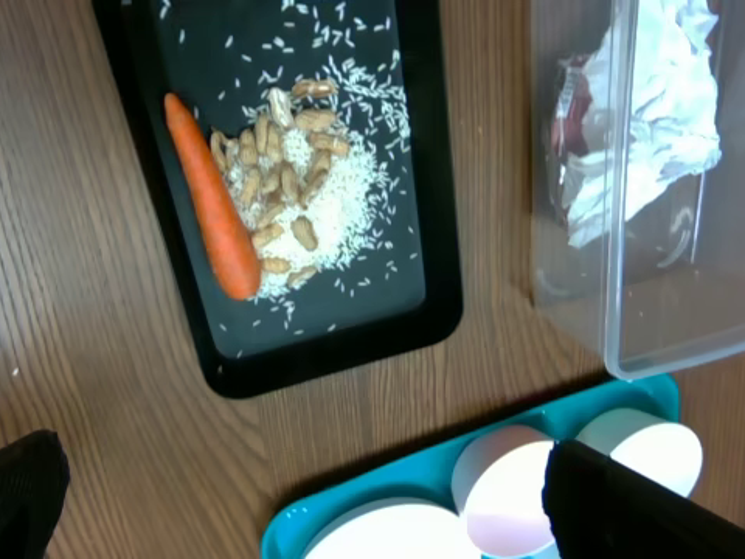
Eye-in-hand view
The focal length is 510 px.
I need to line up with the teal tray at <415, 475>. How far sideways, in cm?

Should be 9.5 cm right.

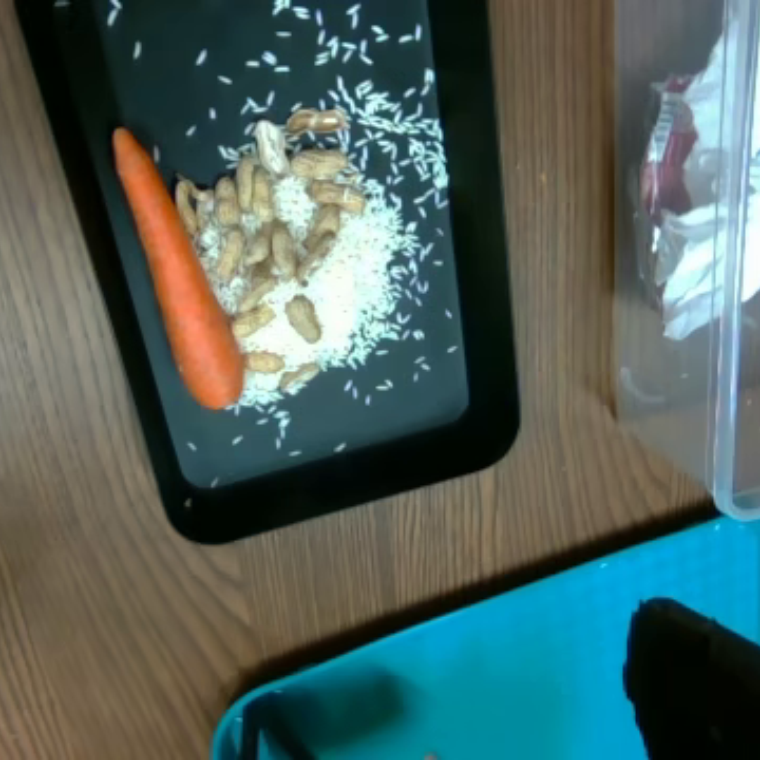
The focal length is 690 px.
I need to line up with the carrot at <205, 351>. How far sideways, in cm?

Should be 4.7 cm left.

